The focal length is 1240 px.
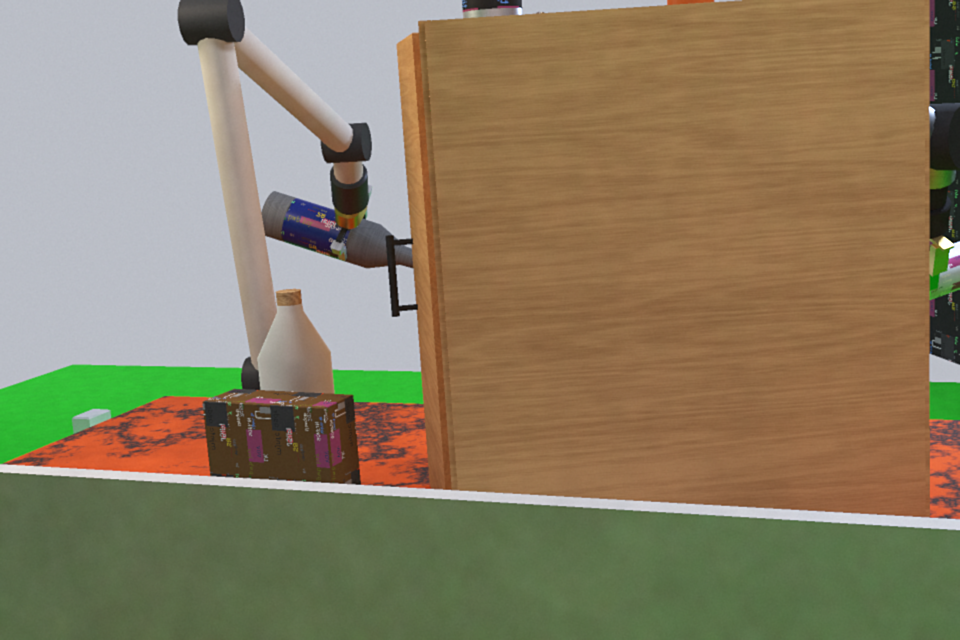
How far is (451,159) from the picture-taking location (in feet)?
3.96

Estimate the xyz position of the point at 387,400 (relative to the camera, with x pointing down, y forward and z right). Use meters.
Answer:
(0.387, 5.971, -0.445)

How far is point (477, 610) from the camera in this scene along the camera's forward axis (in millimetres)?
932

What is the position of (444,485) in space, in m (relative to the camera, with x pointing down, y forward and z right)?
(0.197, 1.479, -0.042)

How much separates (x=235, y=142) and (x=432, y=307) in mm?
321

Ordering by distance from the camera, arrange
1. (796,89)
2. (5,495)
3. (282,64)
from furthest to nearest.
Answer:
(282,64) > (796,89) > (5,495)

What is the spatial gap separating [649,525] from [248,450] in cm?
61.4

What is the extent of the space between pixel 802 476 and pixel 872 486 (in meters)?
0.07

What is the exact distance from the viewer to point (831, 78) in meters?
1.21

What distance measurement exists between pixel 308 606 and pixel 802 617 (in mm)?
384

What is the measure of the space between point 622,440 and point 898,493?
11.62 inches

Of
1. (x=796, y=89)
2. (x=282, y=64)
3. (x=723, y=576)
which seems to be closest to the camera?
(x=723, y=576)

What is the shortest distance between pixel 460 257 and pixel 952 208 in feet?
16.96

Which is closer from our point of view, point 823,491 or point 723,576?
point 723,576

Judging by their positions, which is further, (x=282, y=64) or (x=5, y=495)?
(x=282, y=64)

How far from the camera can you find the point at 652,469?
127.0 cm

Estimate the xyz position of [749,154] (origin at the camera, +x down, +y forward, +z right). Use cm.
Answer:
(-16.2, 121.8, 26.4)

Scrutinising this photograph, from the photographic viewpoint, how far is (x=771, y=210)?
1228mm

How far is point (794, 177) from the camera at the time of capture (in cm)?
122.4

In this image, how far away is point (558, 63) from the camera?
119.4 cm

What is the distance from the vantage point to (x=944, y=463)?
1.66 m

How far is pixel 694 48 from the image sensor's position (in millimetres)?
1197

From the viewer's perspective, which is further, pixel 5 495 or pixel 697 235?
pixel 697 235
